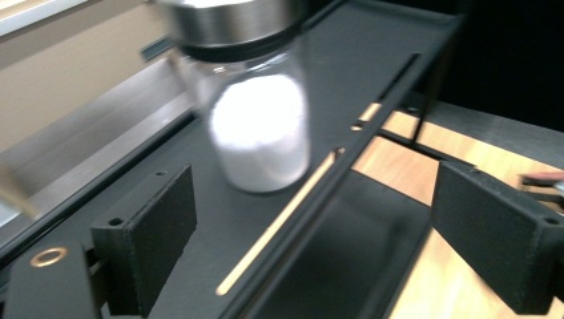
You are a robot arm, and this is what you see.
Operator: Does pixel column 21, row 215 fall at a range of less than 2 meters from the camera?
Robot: yes
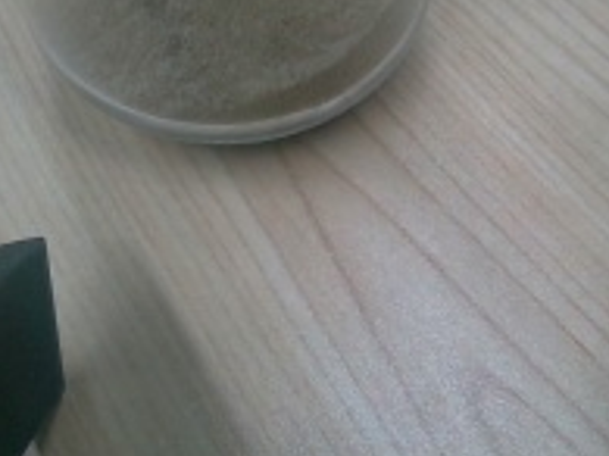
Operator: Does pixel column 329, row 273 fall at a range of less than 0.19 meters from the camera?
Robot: yes
